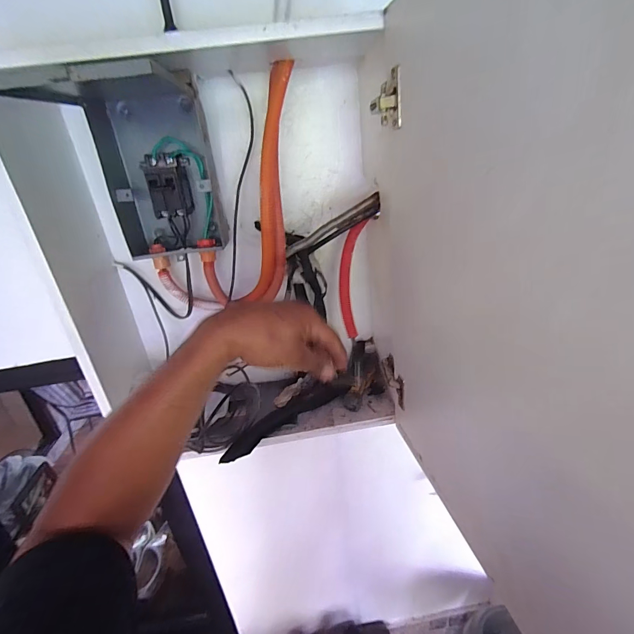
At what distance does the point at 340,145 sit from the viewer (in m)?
0.632

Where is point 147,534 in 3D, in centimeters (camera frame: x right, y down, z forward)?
(-73.7, 94.7, 155.3)

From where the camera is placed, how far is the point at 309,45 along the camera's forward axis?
55.9 cm

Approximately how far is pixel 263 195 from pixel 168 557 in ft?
5.133

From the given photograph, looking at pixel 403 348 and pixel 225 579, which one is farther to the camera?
pixel 225 579

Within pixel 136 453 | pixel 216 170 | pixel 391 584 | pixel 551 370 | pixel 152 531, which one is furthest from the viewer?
pixel 152 531

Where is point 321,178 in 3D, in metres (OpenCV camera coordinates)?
(0.009, -0.253, 0.652)

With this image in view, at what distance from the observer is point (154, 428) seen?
1.098ft

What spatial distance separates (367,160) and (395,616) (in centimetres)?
144.5

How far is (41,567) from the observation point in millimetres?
259

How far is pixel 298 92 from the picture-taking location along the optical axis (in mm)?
590

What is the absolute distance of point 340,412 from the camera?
677 mm

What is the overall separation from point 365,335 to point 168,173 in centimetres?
48.4

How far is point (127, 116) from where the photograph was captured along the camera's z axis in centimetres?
56.9

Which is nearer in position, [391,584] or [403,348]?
[403,348]

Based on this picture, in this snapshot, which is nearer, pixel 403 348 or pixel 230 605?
pixel 403 348

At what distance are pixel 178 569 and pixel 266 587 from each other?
46.8 centimetres

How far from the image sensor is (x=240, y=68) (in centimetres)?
58.1

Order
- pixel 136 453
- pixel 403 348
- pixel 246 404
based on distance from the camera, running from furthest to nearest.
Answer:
pixel 246 404
pixel 403 348
pixel 136 453

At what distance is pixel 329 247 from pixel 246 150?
0.744 ft

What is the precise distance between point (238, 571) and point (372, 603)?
18.46 inches

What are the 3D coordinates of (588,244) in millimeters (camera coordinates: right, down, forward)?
(263, -70, 344)

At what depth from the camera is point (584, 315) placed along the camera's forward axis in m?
0.347
